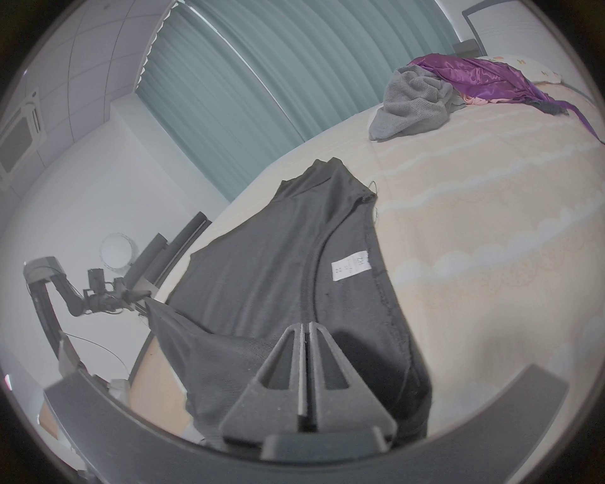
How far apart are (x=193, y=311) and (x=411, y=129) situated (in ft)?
1.619

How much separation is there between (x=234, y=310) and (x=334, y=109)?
1.629 metres

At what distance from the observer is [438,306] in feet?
0.234

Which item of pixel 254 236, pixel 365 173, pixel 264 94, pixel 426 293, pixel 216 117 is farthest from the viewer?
pixel 216 117

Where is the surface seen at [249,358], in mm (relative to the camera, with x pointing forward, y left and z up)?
(110, 42, -92)

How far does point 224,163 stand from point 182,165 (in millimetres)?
710

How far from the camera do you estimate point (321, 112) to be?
4.021ft

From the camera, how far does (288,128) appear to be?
4.665ft

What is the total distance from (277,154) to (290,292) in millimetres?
1852

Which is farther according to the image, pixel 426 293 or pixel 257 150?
pixel 257 150

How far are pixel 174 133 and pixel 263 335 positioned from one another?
9.548 ft

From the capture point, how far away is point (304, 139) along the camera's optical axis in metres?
1.458

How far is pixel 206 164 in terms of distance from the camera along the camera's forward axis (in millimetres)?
2056

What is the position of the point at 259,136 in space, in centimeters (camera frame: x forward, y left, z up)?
(157.3, 45.8, 114.6)

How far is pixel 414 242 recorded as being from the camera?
107 mm

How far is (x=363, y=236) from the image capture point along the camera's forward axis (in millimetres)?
142

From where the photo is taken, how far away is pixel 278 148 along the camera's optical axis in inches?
63.83

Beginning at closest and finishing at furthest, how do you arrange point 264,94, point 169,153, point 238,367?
1. point 238,367
2. point 264,94
3. point 169,153

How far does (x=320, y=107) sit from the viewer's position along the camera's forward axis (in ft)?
3.915

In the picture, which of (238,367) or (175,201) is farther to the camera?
(175,201)

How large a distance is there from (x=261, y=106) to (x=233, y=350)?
1900 millimetres

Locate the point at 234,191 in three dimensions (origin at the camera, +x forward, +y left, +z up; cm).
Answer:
(232.0, 101.5, 77.0)

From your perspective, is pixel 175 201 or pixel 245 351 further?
pixel 175 201
